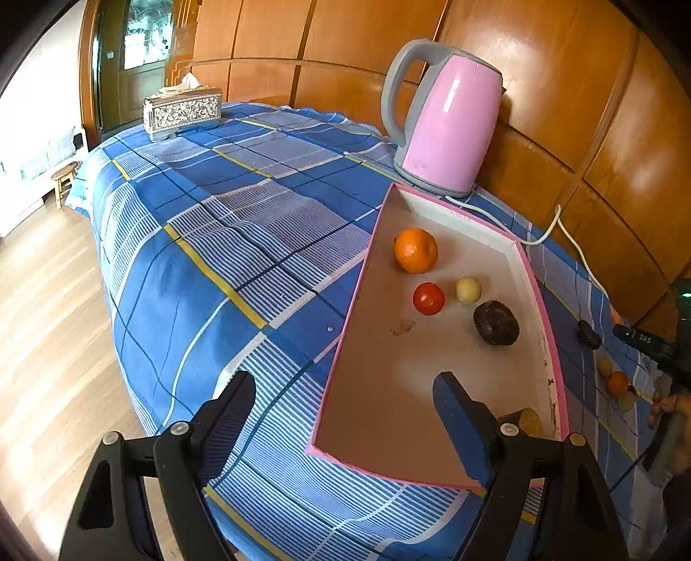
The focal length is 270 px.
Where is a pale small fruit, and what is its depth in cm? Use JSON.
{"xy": [469, 290], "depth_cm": 21.4}
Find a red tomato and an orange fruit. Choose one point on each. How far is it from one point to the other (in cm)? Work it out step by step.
Red tomato: pixel (429, 299), depth ≈ 19.4 cm
Orange fruit: pixel (416, 250), depth ≈ 21.4 cm
Gap across the image ≈ 4.1 cm
Depth gap = 21.4 - 19.4 = 2.0 cm
Straight-line distance = sqrt(gap across the image^2 + depth gap^2) = sqrt(4.1^2 + 2.0^2) = 4.6 cm
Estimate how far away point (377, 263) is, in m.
0.234
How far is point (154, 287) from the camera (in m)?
0.190
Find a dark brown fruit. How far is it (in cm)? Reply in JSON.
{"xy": [496, 323], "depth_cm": 19.1}
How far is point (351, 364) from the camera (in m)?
0.168
